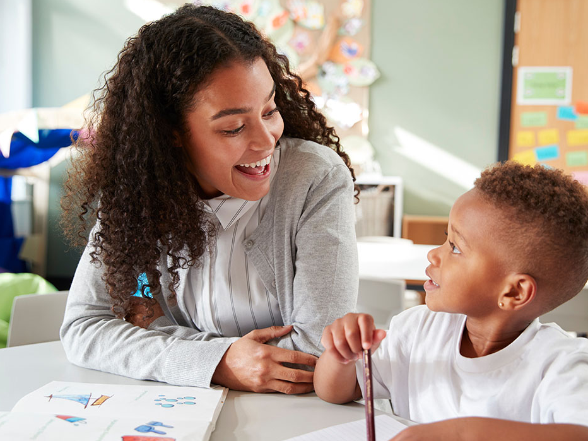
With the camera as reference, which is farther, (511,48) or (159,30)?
(511,48)

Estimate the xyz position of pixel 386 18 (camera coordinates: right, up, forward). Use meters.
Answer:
(0.67, 1.46, 4.15)

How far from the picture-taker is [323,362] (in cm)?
87

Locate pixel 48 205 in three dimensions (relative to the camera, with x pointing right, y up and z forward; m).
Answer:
(-1.80, 0.11, 4.35)

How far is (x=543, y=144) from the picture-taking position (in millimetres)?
3982

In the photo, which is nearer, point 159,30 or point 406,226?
point 159,30

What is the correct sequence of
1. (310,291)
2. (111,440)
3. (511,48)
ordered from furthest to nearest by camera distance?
1. (511,48)
2. (310,291)
3. (111,440)

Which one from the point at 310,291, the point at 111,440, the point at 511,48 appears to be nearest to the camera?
the point at 111,440

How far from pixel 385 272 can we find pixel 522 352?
55.1 inches

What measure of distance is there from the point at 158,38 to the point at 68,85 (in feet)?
12.6

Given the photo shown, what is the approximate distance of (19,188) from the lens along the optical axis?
13.7ft

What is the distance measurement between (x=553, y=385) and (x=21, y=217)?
4.10 metres

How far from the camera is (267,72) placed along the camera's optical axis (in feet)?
3.54

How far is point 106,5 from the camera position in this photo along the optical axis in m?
4.48

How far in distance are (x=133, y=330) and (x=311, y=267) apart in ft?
1.08

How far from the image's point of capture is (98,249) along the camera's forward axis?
111 centimetres

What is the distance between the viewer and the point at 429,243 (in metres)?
4.03

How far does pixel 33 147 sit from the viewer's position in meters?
3.48

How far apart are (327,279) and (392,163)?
335 cm

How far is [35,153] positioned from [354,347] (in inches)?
136

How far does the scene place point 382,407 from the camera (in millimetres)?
1023

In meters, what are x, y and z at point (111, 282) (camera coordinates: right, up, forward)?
(-0.33, -0.11, 1.07)

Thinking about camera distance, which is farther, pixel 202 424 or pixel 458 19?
pixel 458 19
